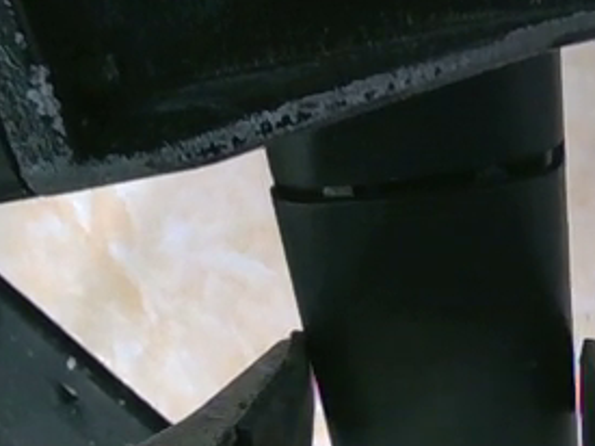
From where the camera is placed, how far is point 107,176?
0.094 meters

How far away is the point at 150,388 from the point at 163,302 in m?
0.031

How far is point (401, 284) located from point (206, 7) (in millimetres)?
51

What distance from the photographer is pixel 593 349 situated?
0.134 m

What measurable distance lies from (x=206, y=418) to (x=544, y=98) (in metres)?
0.058

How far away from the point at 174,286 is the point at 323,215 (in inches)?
8.12

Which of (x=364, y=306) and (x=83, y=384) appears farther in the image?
(x=83, y=384)

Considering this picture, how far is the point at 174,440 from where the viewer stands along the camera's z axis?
104 millimetres

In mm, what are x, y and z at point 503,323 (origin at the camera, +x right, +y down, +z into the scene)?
(30, 15, 133)

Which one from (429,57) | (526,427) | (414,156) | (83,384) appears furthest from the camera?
(83,384)

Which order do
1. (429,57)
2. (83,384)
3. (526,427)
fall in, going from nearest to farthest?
(429,57) → (526,427) → (83,384)

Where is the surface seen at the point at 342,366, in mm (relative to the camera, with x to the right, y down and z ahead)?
(7, 21, 138)

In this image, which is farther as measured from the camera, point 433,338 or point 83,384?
point 83,384

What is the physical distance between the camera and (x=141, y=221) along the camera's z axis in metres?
0.329

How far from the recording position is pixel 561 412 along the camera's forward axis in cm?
14.2

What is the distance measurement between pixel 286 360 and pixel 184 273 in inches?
7.67

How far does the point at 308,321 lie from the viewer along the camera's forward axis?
0.454 ft

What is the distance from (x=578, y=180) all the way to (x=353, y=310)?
6.17 inches

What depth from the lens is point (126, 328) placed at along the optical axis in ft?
1.100

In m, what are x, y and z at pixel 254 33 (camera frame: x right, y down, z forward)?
(-0.004, -0.019, 0.097)

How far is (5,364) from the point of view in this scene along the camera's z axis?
352 millimetres

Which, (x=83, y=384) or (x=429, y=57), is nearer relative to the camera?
(x=429, y=57)

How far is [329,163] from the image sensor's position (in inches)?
4.78
